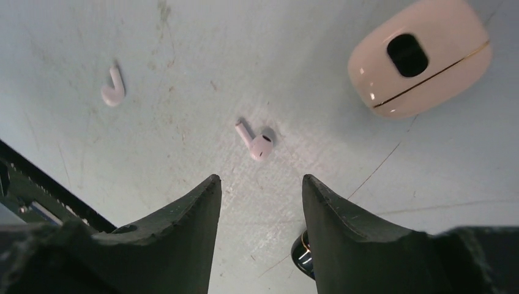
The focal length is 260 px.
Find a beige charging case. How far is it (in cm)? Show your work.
Location: (422, 57)
Opposite edges: (393, 17), (446, 99)
Size in pixels = √((446 − 393)² + (99 − 17)²) = 98 px
True size ≈ 4.3 cm
Depth = focal length × true size ÷ size in pixels = 260 × 4.3 ÷ 98 = 11.4 cm
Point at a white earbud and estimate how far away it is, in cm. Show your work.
Location: (260, 145)
Opposite edges: (238, 132), (269, 153)
Size in pixels = √((269 − 238)² + (153 − 132)²) = 37 px
True size ≈ 2.7 cm
Depth = focal length × true size ÷ size in pixels = 260 × 2.7 ÷ 37 = 19.0 cm
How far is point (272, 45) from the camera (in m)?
0.15
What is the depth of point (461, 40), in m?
0.10
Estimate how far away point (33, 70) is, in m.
0.24
